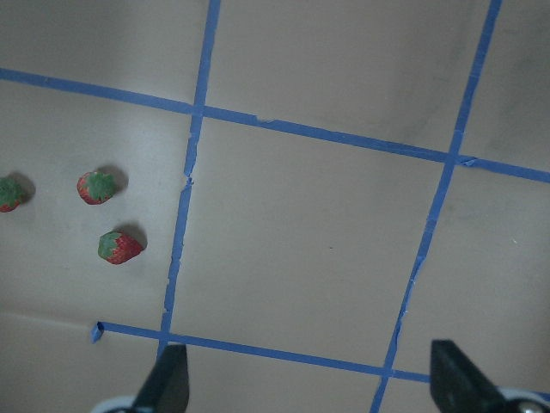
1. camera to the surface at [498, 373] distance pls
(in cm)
43.6 centimetres
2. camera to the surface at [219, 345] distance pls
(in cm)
42.4 centimetres
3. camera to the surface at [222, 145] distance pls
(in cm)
37.4 centimetres
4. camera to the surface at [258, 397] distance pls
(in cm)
44.1 centimetres
